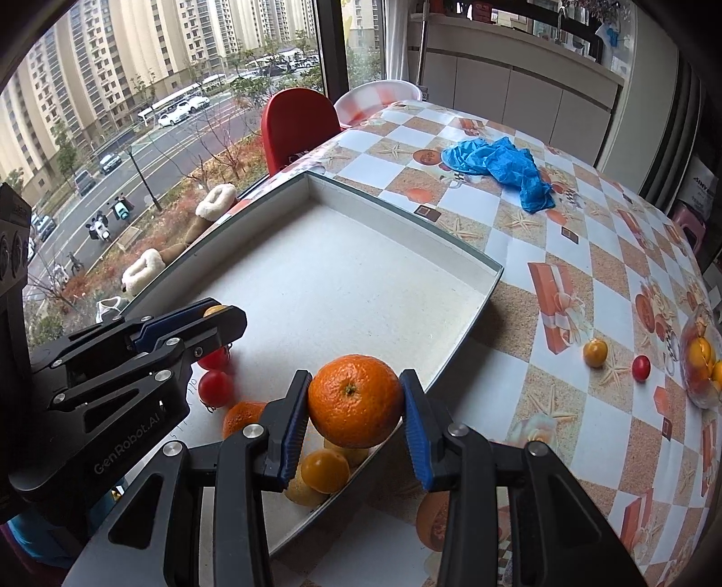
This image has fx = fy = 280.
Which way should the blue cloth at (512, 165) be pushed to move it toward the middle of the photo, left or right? Left.
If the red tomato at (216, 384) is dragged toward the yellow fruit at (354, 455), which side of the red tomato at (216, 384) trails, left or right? Left.
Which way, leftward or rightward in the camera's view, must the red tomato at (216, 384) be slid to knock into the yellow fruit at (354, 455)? Rightward.
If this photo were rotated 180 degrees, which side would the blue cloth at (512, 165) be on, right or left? Left.
